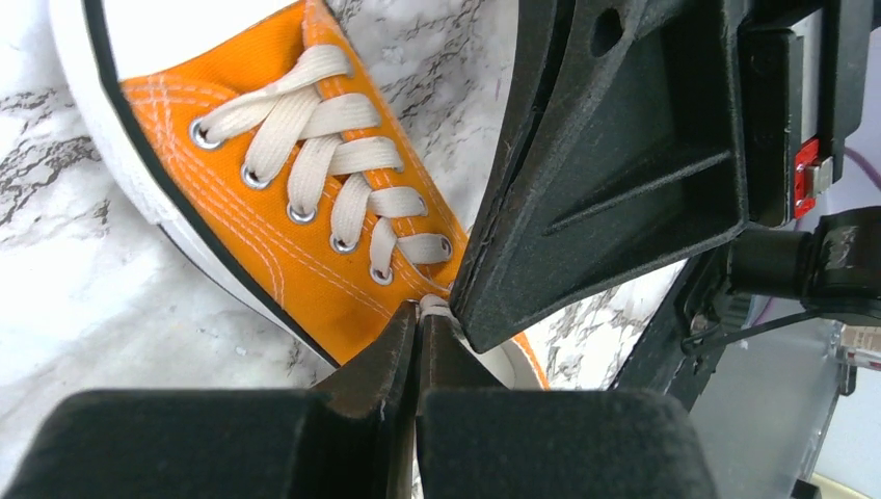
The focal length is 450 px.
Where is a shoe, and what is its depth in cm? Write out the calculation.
Position in the image: (261, 160)
Edge pixels: (143, 215), (368, 78)
Size in pixels = sqrt((368 - 143)**2 + (215 - 78)**2) = 263 px
True size ~ 8.0 cm
Distance from the camera = focal length * true size / size in pixels = 450 * 8.0 / 263 = 13.7 cm
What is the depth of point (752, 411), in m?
0.529
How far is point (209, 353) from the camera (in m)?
0.169
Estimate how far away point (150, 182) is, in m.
0.127
